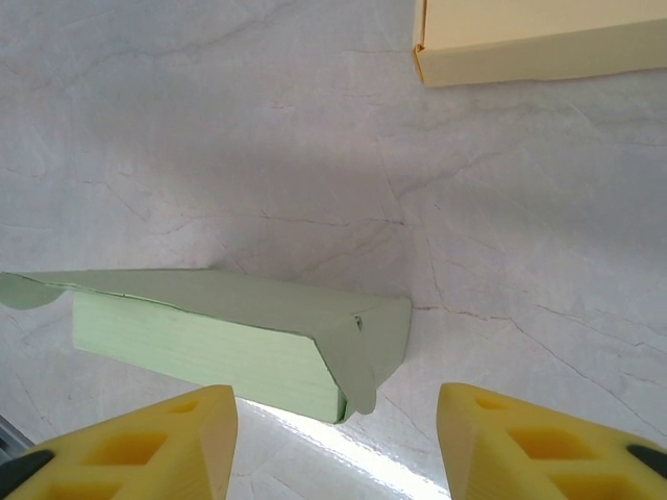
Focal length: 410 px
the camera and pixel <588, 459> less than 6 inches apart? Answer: yes
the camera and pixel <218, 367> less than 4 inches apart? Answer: no
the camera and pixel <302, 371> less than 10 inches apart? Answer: yes
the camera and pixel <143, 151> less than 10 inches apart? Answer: no
